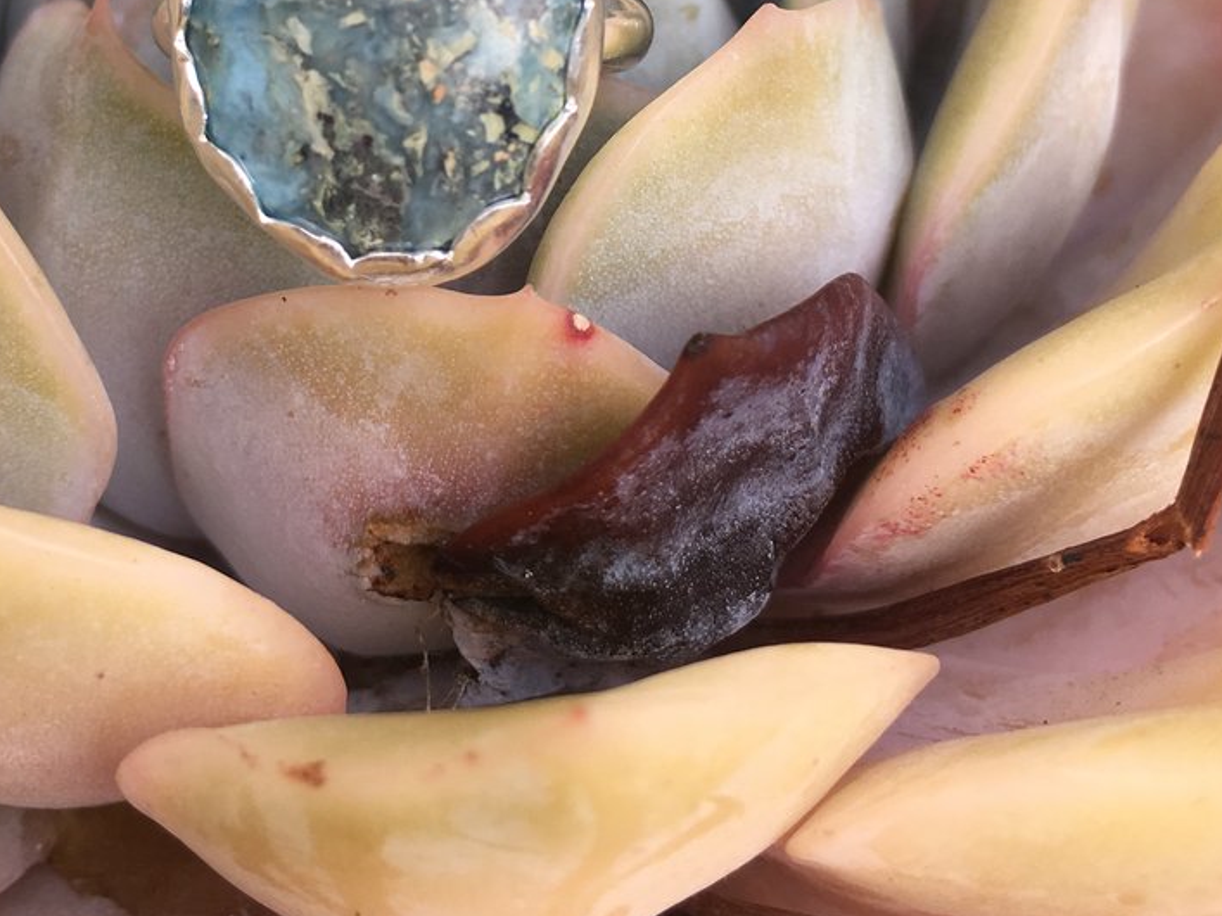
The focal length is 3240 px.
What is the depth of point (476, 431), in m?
0.14
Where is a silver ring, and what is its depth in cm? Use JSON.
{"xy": [389, 0], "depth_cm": 14.4}
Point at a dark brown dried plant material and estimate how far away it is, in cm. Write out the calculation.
Pixel: (697, 491)
Endpoints: (495, 633), (901, 334)
Size in the image = √((901 - 495)² + (633 - 334)²) = 504 px
Physical size ≈ 2.2 cm
Distance = focal length · physical size / size in the image = 3240 · 2.2 / 504 = 14.1 cm
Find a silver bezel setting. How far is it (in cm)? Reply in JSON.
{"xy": [555, 132], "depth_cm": 14.5}
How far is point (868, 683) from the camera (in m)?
0.14
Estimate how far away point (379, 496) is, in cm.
14.6
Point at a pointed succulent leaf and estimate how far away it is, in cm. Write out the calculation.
Pixel: (522, 806)
Endpoints: (156, 820), (930, 674)
Size in the image = √((930 - 156)² + (820 - 674)²) = 788 px
Physical size ≈ 3.2 cm
Distance = focal length · physical size / size in the image = 3240 · 3.2 / 788 = 13.2 cm
